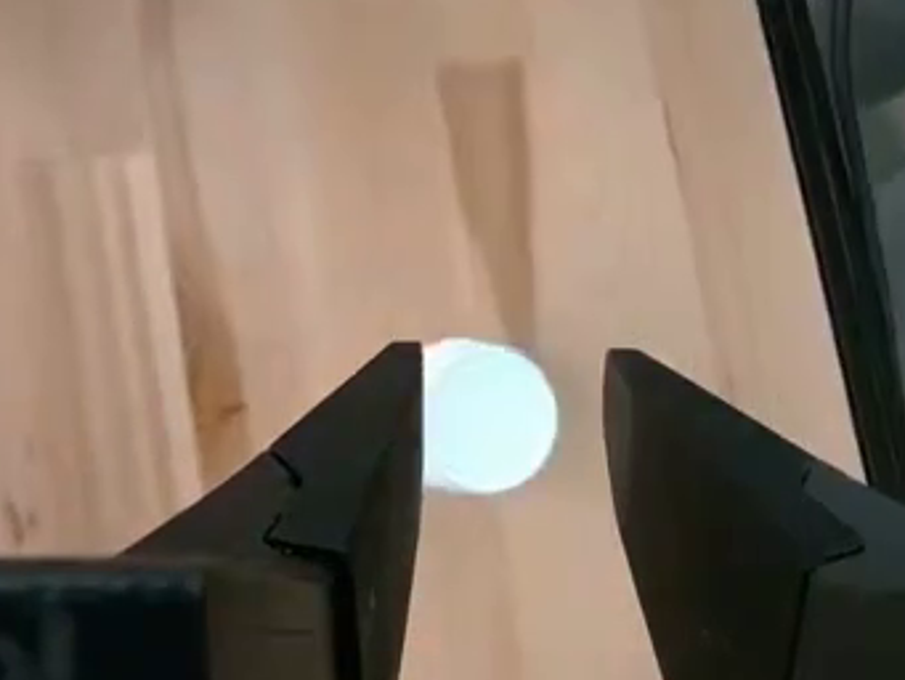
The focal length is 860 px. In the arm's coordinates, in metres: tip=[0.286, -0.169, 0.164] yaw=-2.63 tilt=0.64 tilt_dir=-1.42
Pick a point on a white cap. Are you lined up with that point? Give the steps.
White cap: at (481, 418)
Where the gripper would land, going straight down: (341, 433)
Error right in the picture ≈ 0.027 m
Error up in the picture ≈ 0.002 m
Picture right, in the arm's axes = (cos(yaw), sin(yaw)) = (cos(-2.63), sin(-2.63)) = (-0.872, -0.490)
Picture up, in the arm's axes = (-sin(yaw), cos(yaw)) = (0.490, -0.872)
Move = error right × picture right + error up × picture up = 0.027 × (-0.872, -0.490) + 0.002 × (0.490, -0.872) = (-0.023, -0.015) m
Target = tip + move = (0.286, -0.169) + (-0.023, -0.015) = (0.263, -0.184) m
Distance to move = √((-0.023)² + (-0.015)²) = 0.027 m
Lined up (within 0.02 m)? 0.027 ≥ 0.02, so no
